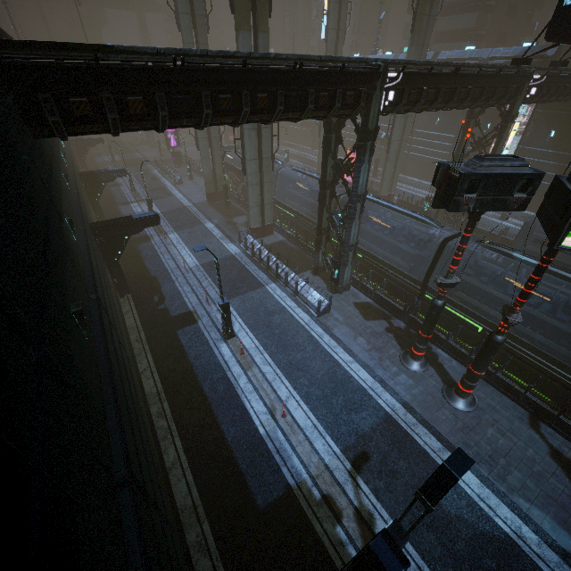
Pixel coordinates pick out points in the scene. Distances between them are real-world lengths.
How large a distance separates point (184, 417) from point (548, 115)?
1554 inches

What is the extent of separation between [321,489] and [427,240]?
14.2 meters

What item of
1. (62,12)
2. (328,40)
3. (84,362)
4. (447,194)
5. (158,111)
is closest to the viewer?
(84,362)

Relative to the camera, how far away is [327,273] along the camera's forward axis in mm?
20828

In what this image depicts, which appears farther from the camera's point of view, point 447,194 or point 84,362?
point 447,194

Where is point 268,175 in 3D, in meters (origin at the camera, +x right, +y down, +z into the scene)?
(-1.30, -8.70, 22.55)

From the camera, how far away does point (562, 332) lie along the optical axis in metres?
13.7

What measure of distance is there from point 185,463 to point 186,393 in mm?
2965

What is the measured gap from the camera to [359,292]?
750 inches

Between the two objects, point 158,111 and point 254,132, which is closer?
point 158,111

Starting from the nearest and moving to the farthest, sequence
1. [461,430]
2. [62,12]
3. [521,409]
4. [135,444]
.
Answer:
[135,444]
[461,430]
[521,409]
[62,12]

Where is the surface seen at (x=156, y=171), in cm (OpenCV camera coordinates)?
(-1911, -1686, 4231)

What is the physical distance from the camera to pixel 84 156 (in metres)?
37.3

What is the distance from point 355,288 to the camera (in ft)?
63.5

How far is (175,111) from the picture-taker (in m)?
8.74

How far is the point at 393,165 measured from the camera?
29.4 metres

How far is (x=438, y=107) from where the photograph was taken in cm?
1529

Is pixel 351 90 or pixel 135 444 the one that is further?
pixel 351 90

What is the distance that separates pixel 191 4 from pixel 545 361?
33520 millimetres

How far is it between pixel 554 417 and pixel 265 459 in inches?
459

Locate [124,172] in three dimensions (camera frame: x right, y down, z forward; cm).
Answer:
(-1427, -1000, 2530)

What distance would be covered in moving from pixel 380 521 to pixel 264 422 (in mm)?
5112

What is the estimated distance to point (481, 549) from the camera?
8703 mm
